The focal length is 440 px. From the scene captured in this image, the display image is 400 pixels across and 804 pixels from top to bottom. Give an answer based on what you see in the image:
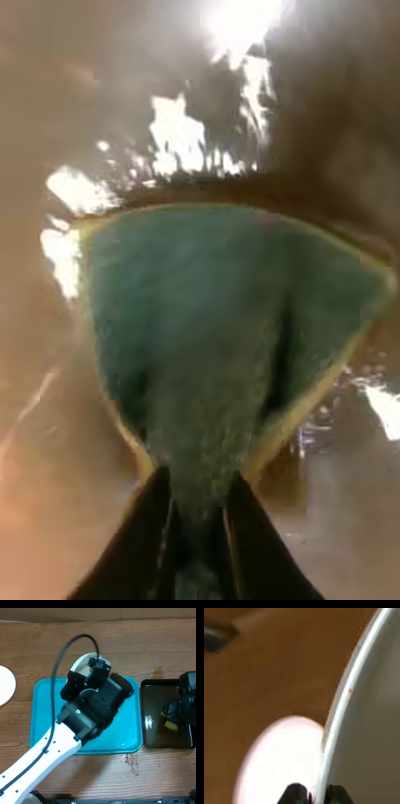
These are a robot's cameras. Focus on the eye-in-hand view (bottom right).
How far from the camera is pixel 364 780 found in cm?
11.1

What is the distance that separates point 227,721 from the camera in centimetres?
75.0

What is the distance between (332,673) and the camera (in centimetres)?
57.3

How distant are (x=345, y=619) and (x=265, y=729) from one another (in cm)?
20.2

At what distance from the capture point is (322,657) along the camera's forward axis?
0.600 meters

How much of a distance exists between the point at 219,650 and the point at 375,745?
783 millimetres

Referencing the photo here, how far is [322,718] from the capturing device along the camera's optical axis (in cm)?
56.2

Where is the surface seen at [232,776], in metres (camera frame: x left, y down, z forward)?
(0.104, 0.105, 0.685)

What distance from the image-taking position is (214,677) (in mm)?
840

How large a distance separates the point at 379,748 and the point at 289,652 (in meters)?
0.561

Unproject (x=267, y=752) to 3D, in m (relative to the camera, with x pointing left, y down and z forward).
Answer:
(0.046, 0.062, 0.614)

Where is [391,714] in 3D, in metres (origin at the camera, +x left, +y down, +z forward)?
(-0.023, 0.002, 0.112)

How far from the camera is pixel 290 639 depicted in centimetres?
67.3

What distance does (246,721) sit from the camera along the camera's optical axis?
27.70 inches

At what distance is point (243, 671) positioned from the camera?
2.481 ft
